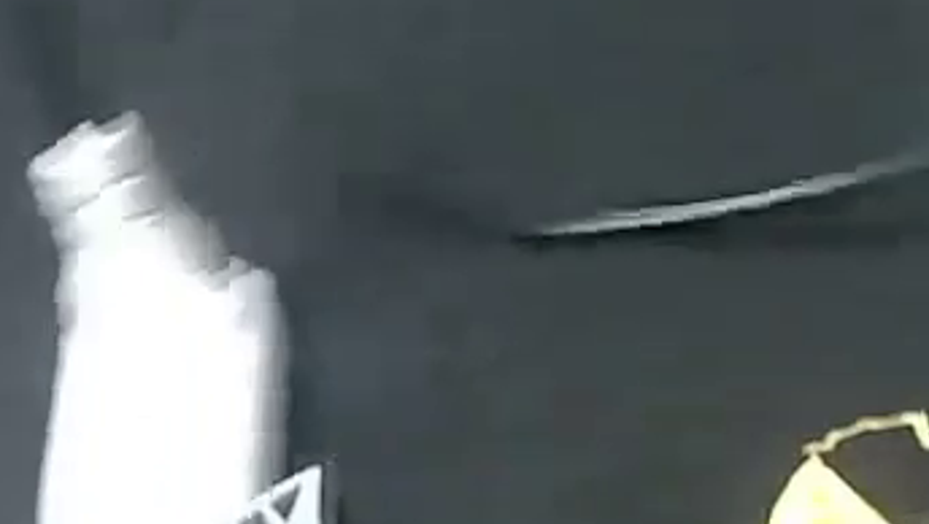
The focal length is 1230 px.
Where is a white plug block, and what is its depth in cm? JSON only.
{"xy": [168, 403], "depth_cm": 19.0}
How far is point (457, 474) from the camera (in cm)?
19.9
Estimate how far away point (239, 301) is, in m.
0.203
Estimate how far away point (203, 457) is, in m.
0.187
